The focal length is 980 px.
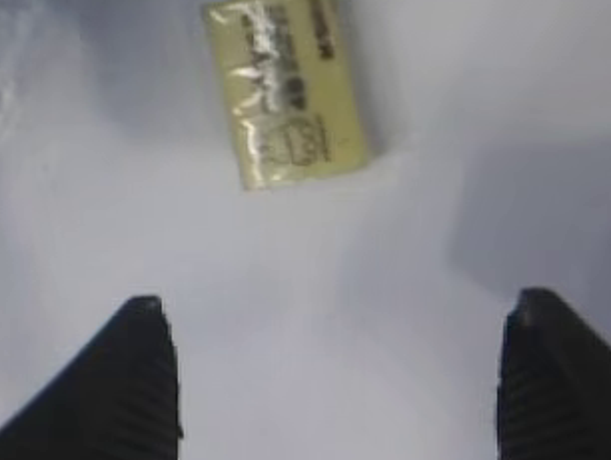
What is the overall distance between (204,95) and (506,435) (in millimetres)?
86

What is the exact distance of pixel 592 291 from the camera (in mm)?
169

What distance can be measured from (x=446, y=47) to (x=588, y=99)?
25mm

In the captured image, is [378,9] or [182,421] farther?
[182,421]

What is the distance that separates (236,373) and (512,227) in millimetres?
57

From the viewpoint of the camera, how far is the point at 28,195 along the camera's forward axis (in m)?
0.185

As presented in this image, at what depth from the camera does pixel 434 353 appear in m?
0.177

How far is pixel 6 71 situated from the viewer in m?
0.179

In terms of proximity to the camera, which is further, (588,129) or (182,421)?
(182,421)

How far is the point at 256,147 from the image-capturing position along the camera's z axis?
0.161 m

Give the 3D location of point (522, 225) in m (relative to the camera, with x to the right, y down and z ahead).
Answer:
(0.038, -0.001, 0.169)

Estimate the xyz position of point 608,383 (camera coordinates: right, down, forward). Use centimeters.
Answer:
(2.9, 1.4, 9.4)

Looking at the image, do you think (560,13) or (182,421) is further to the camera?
(182,421)

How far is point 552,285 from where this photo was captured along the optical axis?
0.171 m

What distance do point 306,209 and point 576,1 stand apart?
5.9 cm

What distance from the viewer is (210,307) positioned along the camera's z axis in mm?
183

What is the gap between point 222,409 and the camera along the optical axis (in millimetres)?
187

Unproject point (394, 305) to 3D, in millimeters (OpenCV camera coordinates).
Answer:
(16, 13, 177)

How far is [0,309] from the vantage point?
19.1 cm

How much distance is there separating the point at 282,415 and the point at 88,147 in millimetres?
61

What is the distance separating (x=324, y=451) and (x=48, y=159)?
7.4 centimetres
